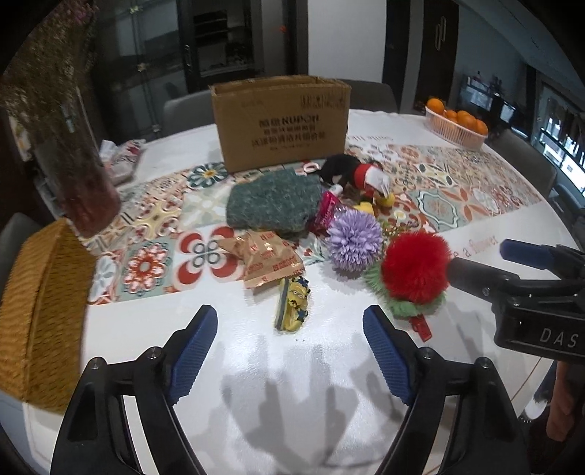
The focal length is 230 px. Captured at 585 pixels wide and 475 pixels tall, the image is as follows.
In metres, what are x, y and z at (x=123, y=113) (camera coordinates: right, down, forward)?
(-1.206, -0.980, 1.067)

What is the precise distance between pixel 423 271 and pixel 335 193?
151 mm

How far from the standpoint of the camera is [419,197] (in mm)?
339

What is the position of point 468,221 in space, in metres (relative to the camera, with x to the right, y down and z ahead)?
(0.314, -0.047, 0.301)

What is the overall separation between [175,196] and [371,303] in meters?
0.350

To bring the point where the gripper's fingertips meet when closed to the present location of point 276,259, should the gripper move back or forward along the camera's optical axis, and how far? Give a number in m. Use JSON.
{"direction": "forward", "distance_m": 0.099}

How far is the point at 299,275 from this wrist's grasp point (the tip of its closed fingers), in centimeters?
11.3

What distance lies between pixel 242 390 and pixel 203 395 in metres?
0.037

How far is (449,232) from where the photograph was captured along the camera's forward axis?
11.22 inches

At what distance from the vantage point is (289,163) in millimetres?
405

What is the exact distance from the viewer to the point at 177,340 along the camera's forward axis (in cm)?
8.0

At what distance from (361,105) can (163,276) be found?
862 mm

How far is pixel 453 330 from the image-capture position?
191 millimetres

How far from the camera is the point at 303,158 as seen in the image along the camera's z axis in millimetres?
401

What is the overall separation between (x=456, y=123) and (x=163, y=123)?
0.988 m

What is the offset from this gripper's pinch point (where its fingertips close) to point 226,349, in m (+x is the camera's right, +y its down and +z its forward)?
(-0.060, 0.062, 0.062)

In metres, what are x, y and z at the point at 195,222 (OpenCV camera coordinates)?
(-0.139, -0.038, 0.308)

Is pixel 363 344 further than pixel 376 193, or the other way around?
pixel 376 193

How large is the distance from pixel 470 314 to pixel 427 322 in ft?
0.233

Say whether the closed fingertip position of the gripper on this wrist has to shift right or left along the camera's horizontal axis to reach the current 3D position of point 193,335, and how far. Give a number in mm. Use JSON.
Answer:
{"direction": "left", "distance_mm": 41}

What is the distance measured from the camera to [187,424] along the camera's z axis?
0.141 metres

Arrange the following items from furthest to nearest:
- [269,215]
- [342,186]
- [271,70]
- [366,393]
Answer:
[271,70], [342,186], [269,215], [366,393]

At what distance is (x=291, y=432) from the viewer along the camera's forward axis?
14.3 centimetres

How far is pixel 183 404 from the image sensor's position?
154mm

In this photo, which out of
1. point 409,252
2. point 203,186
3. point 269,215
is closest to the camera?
point 409,252

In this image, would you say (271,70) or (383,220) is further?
(271,70)

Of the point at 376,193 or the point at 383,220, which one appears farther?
the point at 383,220
